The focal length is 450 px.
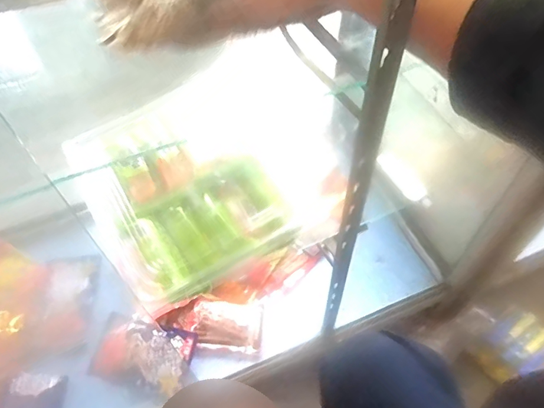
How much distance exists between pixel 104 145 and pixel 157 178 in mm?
94

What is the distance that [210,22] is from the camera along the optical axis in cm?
38.4

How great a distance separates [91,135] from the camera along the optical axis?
0.641 metres

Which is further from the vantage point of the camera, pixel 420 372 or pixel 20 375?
pixel 20 375

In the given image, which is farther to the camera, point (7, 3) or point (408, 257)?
point (7, 3)

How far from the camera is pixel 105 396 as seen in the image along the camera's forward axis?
2.644ft

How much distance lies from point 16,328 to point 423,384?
0.775m

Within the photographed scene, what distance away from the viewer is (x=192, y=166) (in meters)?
0.638

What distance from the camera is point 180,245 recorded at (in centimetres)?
58.3

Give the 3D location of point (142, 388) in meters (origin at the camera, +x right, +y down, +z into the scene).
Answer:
(-0.232, 0.330, 0.808)

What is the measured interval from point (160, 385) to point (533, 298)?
0.755 m

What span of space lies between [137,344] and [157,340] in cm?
4.0

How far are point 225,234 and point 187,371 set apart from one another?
34.3 centimetres

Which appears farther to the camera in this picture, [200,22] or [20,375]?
[20,375]

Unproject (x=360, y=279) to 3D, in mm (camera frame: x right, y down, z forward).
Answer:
(180, 155, 923)

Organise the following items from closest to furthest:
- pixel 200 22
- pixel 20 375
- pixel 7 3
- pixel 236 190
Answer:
pixel 200 22
pixel 236 190
pixel 20 375
pixel 7 3

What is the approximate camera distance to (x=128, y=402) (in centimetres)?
79.9

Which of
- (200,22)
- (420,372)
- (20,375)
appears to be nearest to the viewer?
(200,22)

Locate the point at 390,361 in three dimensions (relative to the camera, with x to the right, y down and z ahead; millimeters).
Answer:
(143, 190, 544)

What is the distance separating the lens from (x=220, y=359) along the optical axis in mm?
821

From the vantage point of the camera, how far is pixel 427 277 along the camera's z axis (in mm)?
919

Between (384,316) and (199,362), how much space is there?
1.143 feet

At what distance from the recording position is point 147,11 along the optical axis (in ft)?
1.193
